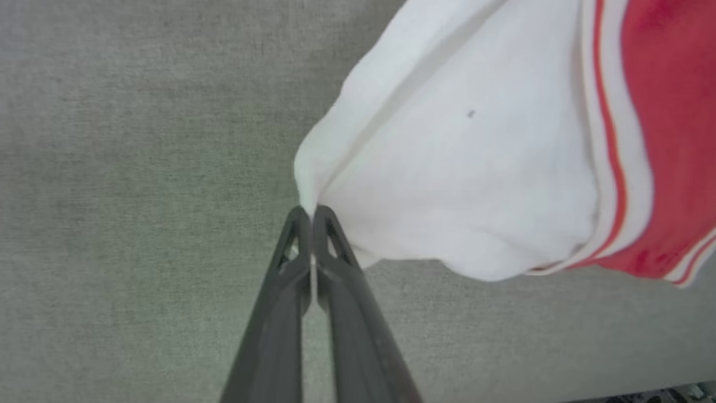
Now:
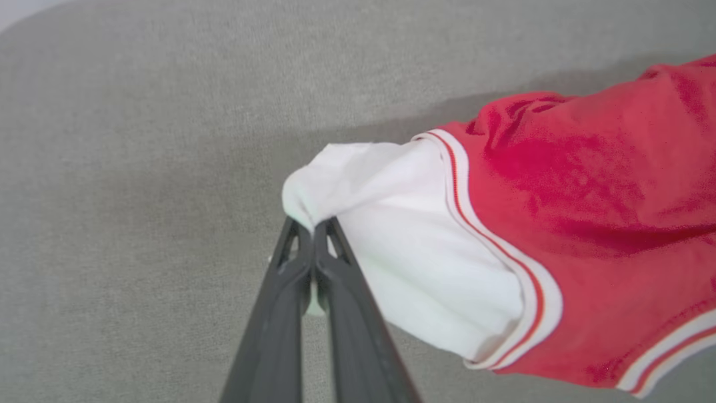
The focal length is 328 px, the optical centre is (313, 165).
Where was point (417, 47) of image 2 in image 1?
out of view
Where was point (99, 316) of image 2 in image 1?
out of view
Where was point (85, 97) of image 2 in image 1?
out of view
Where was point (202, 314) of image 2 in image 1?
[171, 45]
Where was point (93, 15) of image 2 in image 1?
out of view
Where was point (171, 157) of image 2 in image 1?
out of view
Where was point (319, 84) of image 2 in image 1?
out of view
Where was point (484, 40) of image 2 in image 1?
out of view
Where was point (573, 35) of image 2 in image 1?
out of view
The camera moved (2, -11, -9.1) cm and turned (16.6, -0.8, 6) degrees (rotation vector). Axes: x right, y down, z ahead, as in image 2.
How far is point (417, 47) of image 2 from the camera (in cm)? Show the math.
Same point in image 1: out of view, so can't triangulate
Depth by eye ≈ 28.5 cm
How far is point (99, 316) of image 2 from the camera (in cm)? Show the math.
Same point in image 1: out of view, so can't triangulate
Depth by eye ≈ 23.5 cm
